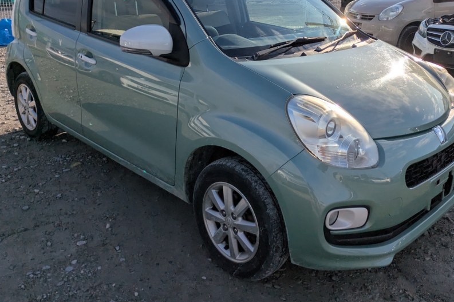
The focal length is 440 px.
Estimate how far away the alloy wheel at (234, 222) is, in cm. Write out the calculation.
Edges: (211, 184), (249, 261)
True size ~ 41.0 cm
Size in pixels = sqrt((249 - 211)**2 + (261 - 184)**2) = 86 px
Distance = focal length * true size / size in pixels = 440 * 41.0 / 86 = 209.8 cm
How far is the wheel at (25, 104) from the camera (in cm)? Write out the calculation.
Edges: (22, 83), (31, 131)
True size ~ 41.2 cm
Size in pixels = sqrt((31 - 22)**2 + (131 - 83)**2) = 49 px
Distance = focal length * true size / size in pixels = 440 * 41.2 / 49 = 370.0 cm
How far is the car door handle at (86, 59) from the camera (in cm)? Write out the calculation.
Edges: (77, 56), (96, 62)
True size ~ 12.6 cm
Size in pixels = sqrt((96 - 77)**2 + (62 - 56)**2) = 20 px
Distance = focal length * true size / size in pixels = 440 * 12.6 / 20 = 277.2 cm
